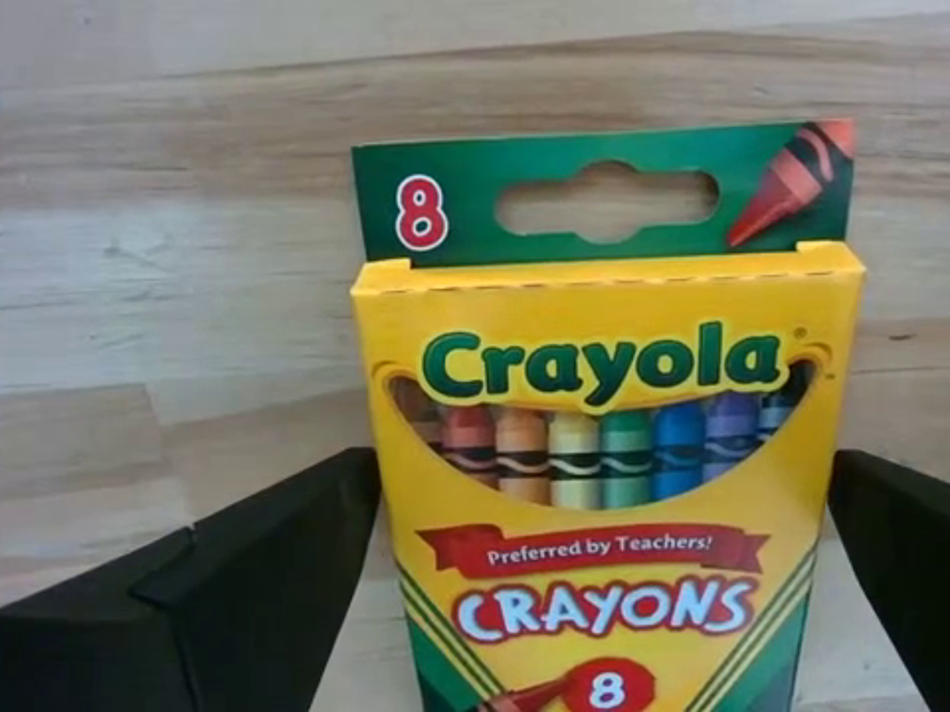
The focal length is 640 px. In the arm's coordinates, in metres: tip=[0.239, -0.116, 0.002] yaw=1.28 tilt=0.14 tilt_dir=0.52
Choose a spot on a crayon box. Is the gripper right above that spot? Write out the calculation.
Crayon box: pixel (612, 445)
Spot straight below the gripper: (604, 472)
Gap right in the picture ≈ -0.001 m
Gap up in the picture ≈ 0.013 m
Picture right, in the arm's axes = (cos(yaw), sin(yaw)) = (cos(1.28), sin(1.28)) = (0.287, 0.958)
Picture up, in the arm's axes = (-sin(yaw), cos(yaw)) = (-0.958, 0.287)
Move = gap right × picture right + gap up × picture up = -0.001 × (0.287, 0.958) + 0.013 × (-0.958, 0.287) = (-0.013, 0.003) m
New position = tip + move = (0.239, -0.116) + (-0.013, 0.003) = (0.226, -0.113) m
Distance to move = √((-0.013)² + 0.003²) = 0.013 m
Lined up (within 0.02 m)? 0.013 < 0.02, so yes
